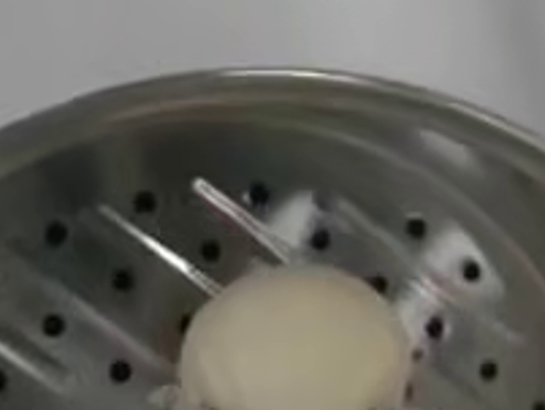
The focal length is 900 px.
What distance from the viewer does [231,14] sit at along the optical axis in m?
0.430

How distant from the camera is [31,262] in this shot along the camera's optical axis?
10.29 inches

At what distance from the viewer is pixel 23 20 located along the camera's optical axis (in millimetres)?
404

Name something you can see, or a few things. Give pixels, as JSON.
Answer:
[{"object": "steamed baozi", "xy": [294, 376]}]

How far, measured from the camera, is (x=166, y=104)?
0.205 m

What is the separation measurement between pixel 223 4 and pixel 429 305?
0.198 metres

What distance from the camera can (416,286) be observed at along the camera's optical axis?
297 millimetres

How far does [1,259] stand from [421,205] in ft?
0.440

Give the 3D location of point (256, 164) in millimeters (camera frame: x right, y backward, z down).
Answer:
(-5, -280, -13)

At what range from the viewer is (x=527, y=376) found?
0.305m

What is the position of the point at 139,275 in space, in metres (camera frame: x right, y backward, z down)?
(-0.041, -0.271, 0.022)

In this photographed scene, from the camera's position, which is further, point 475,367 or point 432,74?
point 432,74

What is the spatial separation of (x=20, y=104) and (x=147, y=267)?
0.166 m

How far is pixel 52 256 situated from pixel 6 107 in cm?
16.1

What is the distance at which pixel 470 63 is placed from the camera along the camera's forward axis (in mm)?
462

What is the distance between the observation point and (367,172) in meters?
0.291
